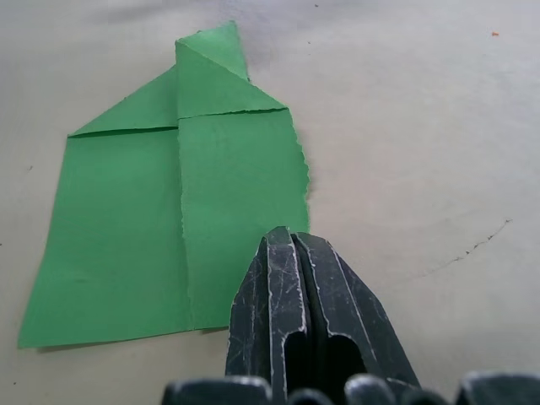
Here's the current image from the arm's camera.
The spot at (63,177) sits 11.4 cm from the camera.
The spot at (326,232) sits 10.6 cm from the camera.
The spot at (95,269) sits 9.9 cm from the camera.
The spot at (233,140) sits 12.1 cm from the camera.
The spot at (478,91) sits 14.6 cm from the camera.
